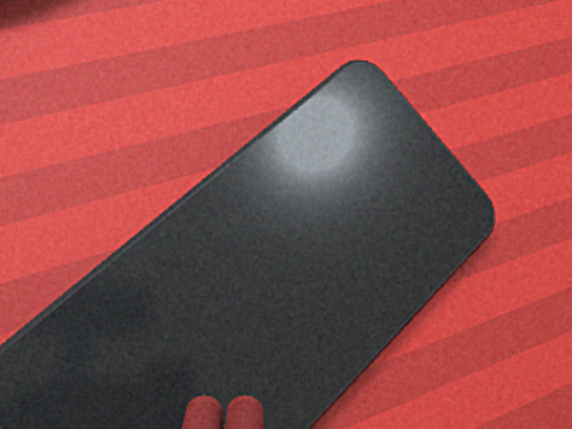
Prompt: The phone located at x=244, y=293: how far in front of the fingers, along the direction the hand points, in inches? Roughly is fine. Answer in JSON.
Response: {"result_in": 2}

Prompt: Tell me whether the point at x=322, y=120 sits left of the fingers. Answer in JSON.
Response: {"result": false}

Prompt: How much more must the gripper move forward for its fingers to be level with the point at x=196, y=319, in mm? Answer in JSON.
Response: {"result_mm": 52}

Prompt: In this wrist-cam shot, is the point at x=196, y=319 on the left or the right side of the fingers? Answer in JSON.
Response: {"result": "left"}

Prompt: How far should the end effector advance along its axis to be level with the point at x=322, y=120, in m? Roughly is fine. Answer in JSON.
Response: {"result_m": 0.09}

